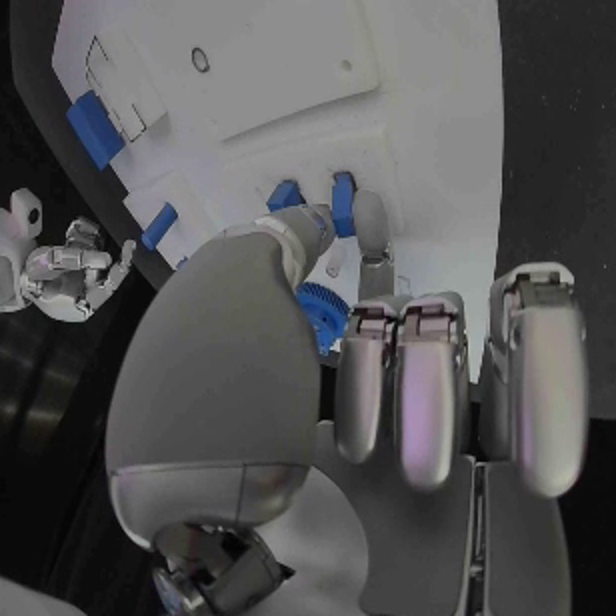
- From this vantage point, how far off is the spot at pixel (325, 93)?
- about 100 millimeters
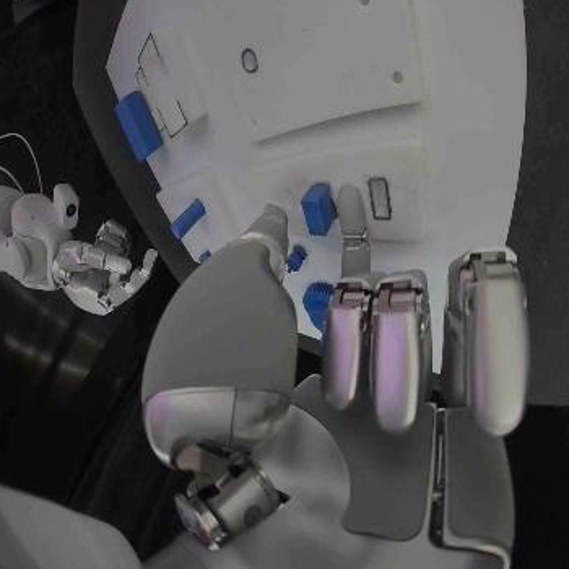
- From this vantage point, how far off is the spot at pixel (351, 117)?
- about 98 millimeters
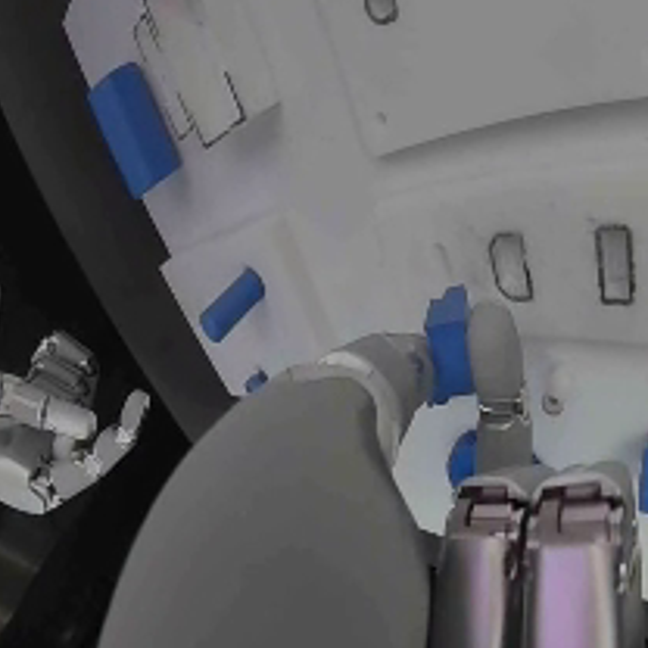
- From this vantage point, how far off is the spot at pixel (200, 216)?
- about 258 millimeters
